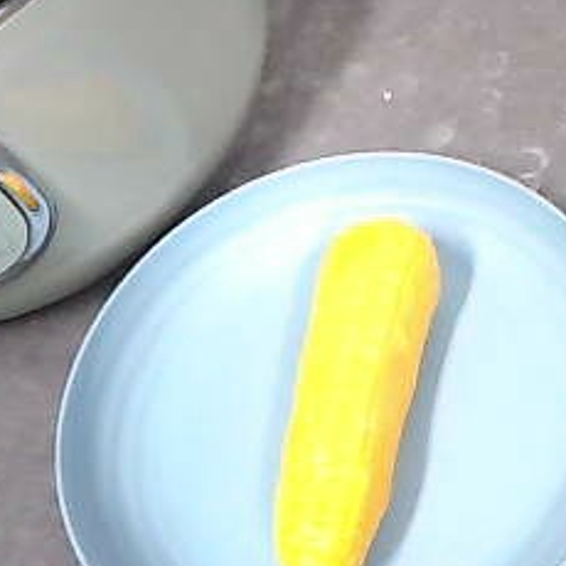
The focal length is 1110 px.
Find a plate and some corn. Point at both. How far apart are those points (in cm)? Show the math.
Plate: pixel (180, 382), depth ~ 40.7 cm
Corn: pixel (377, 294), depth ~ 36.4 cm
Gap across the image ~ 7.7 cm
Depth gap = 40.7 - 36.4 = 4.3 cm
Total distance = sqrt(gap across the image**2 + depth gap**2) = sqrt(7.7**2 + 4.3**2) = 8.8 cm
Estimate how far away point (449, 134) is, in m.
0.443
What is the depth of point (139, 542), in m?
0.372
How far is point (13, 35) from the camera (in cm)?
34.3
